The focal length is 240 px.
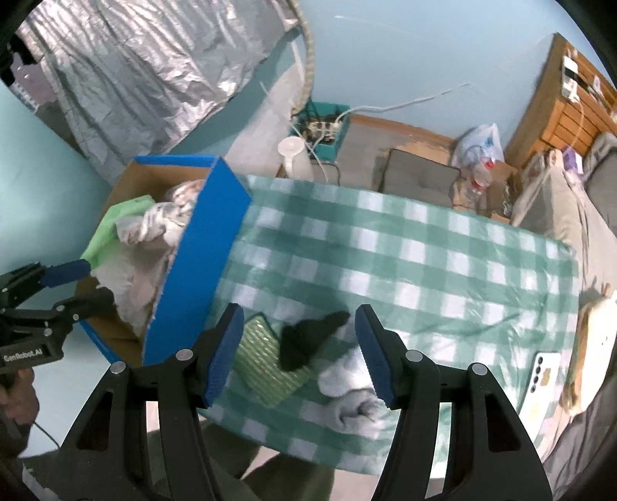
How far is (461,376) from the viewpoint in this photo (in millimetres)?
62

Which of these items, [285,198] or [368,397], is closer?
[368,397]

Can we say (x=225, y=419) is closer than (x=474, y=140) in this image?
Yes

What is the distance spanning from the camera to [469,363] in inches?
8.61

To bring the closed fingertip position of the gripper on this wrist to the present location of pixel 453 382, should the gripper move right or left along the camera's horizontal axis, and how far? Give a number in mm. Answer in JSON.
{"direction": "right", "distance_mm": 53}

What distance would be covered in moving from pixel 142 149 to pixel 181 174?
0.237 metres

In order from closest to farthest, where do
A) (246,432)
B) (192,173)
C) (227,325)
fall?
(227,325) → (246,432) → (192,173)

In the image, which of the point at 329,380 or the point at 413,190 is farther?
the point at 413,190

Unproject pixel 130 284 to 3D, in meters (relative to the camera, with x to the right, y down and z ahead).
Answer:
(-0.228, 0.047, 0.262)

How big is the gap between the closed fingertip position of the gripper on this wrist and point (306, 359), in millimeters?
147

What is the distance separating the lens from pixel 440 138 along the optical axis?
1.039 m

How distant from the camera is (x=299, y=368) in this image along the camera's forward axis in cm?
24.4

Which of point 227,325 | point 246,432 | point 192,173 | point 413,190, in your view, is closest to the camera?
point 227,325

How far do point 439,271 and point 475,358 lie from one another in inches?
5.15

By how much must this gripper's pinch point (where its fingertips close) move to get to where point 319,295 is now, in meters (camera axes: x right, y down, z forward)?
(0.024, 0.020, 0.165)

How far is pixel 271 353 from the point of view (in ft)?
0.882

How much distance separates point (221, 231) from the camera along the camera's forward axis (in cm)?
30.5

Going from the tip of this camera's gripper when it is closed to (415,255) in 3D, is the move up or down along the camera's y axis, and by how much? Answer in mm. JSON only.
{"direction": "up", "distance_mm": 30}

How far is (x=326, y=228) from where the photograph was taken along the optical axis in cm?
32.2

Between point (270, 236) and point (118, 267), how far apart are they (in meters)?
0.225

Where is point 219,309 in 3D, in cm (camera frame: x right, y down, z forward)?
(-11.1, 8.4, 31.5)

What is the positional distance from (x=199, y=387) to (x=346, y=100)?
1.380m

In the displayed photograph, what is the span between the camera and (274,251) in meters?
0.327

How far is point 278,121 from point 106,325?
106.5cm

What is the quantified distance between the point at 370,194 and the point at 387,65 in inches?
37.18

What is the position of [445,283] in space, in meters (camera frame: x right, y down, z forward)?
(0.187, 0.042, 0.262)

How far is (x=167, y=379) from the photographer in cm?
6.0
